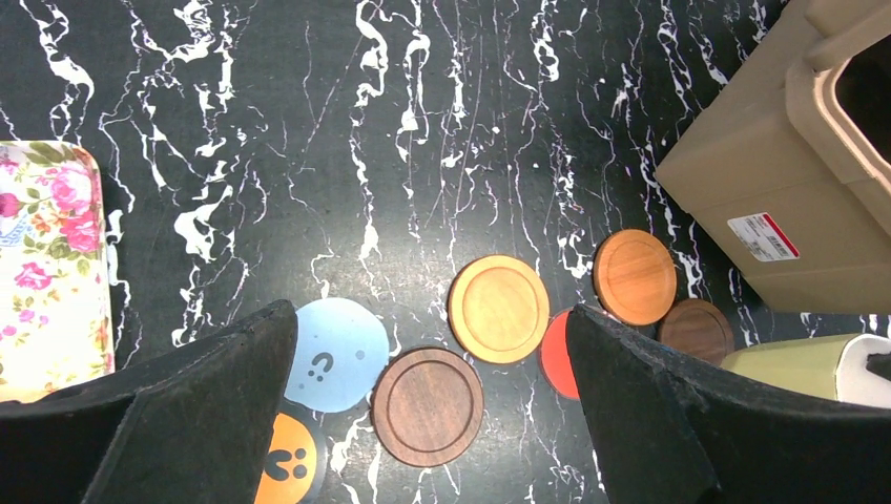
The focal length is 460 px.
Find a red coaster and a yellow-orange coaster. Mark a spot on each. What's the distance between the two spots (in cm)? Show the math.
Red coaster: pixel (555, 354), depth ≈ 39.2 cm
Yellow-orange coaster: pixel (499, 307), depth ≈ 37.8 cm
Difference across the image ≈ 6.6 cm
Depth difference = 39.2 - 37.8 = 1.4 cm
Total distance = sqrt(difference across the image^2 + depth difference^2) = sqrt(6.6^2 + 1.4^2) = 6.7 cm
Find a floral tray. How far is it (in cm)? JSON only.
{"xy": [57, 352], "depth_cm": 28.7}
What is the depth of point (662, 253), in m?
0.435
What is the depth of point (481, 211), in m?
0.394
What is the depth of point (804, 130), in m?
0.296
